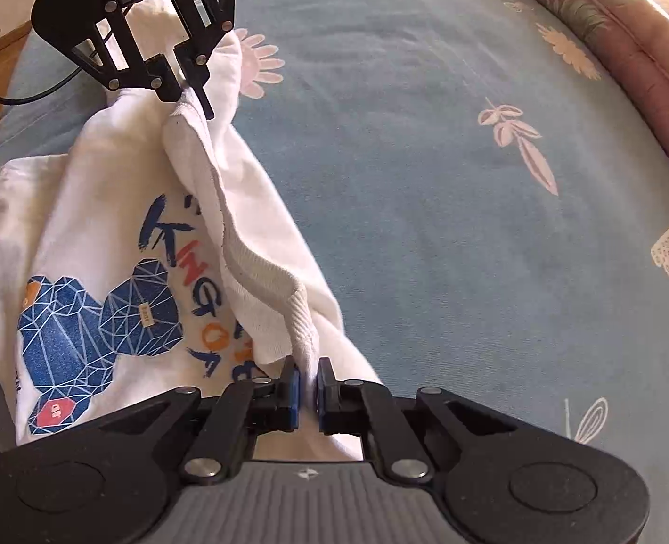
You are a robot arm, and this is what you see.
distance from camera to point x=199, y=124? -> 0.162 meters, roughly.
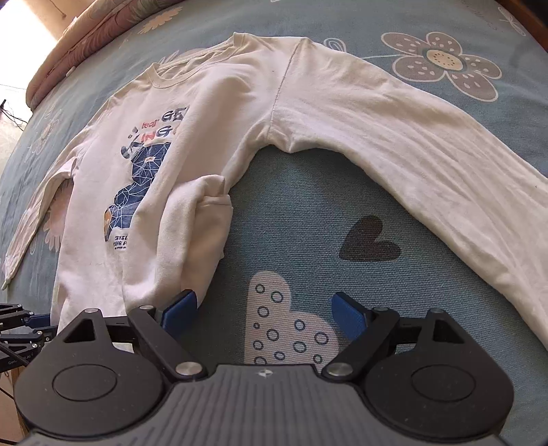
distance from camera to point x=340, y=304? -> 0.122 meters, roughly.
